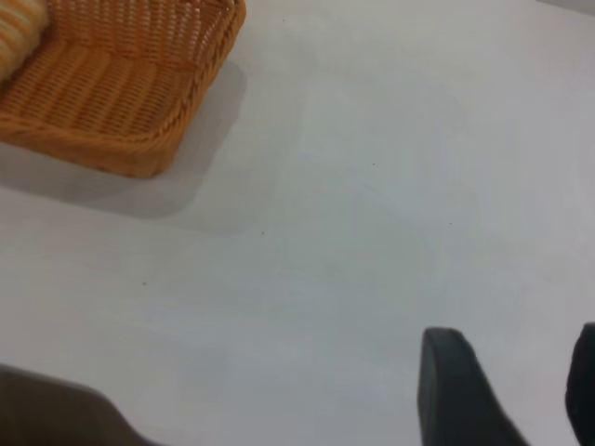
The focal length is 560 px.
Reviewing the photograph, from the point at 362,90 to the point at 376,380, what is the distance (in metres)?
0.298

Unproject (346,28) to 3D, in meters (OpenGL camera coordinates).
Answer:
(0.059, 0.220, -0.627)

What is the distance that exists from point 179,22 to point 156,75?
2.15 inches

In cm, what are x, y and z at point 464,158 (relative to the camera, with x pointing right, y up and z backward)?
(16.6, 6.7, -54.9)

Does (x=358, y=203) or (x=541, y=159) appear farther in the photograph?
(x=541, y=159)

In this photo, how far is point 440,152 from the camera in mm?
551

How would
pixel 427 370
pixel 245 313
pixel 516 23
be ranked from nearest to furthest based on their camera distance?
pixel 427 370
pixel 245 313
pixel 516 23

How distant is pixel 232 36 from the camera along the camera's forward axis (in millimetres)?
501

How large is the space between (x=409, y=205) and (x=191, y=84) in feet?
0.717

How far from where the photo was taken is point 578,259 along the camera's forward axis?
504 mm

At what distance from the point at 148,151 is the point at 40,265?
132 mm

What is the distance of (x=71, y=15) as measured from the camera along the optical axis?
54.6cm

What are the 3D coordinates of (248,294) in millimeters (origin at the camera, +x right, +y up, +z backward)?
(-35, -54, -456)

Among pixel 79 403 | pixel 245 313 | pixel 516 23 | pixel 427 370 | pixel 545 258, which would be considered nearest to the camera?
pixel 427 370

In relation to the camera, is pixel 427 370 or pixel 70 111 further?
pixel 70 111

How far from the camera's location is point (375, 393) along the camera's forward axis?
42.6 centimetres

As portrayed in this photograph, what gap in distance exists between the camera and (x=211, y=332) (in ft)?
1.436

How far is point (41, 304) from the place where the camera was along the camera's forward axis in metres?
0.435

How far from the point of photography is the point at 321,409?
417 mm

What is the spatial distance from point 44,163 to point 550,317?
17.78 inches

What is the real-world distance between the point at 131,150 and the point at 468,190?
0.306 metres

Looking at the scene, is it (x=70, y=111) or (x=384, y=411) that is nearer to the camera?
(x=384, y=411)

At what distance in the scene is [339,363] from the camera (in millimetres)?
435
